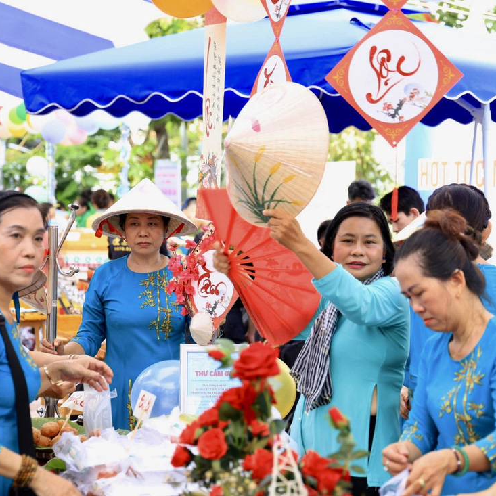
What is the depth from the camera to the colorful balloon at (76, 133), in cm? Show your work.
Edge pixels: (65, 134), (87, 134)
Physical span across the line of sight ≈ 27.7 cm
Apparent span = 87 - 65 = 22 px
Focal length ≈ 770 px
Distance = focal length × physical span / apparent span = 770 × 27.7 / 22 = 969.5 cm
